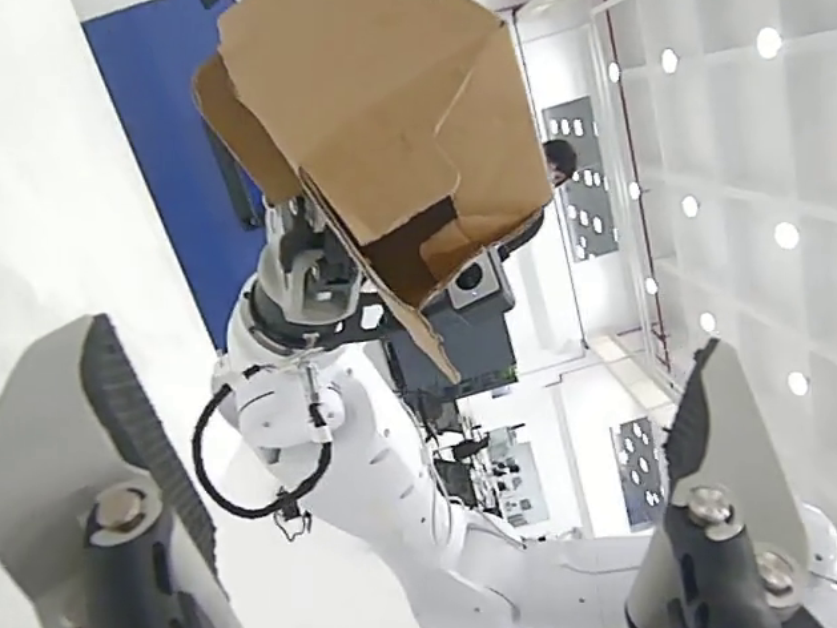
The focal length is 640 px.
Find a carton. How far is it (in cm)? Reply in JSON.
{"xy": [355, 84], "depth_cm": 20.8}
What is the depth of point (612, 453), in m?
6.434
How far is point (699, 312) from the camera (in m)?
6.615
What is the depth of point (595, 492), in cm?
641.8
